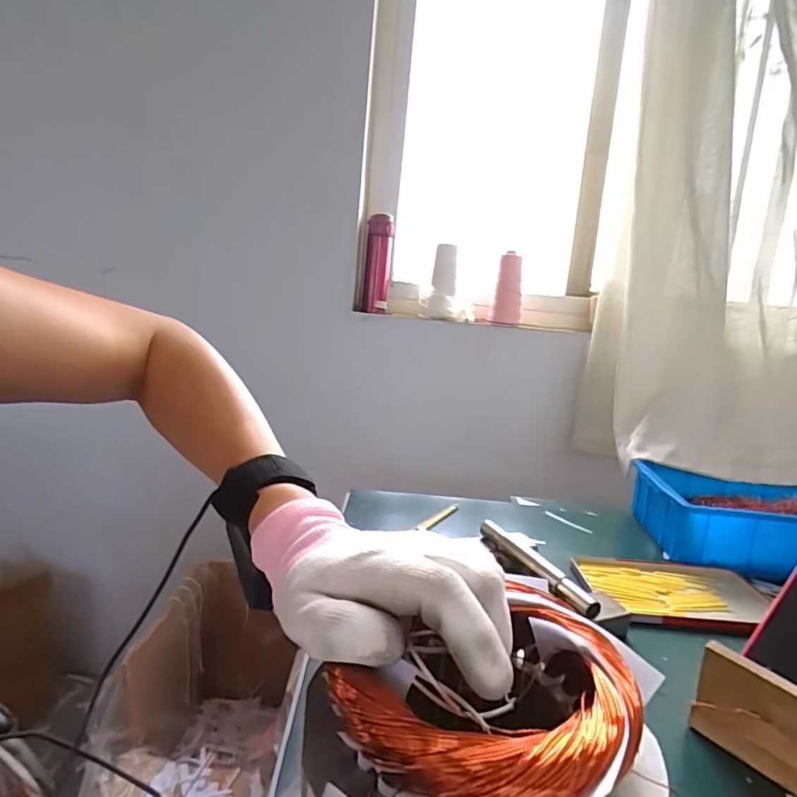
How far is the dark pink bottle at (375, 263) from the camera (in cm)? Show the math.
Opposite edges: (381, 213), (374, 313)
Real span ≈ 23.3 cm
Span in the image = √((381 − 374)² + (313 − 213)²) = 100 px
Focal length ≈ 510 px
Depth = focal length × real span / span in the image = 510 × 23.3 / 100 = 118.8 cm
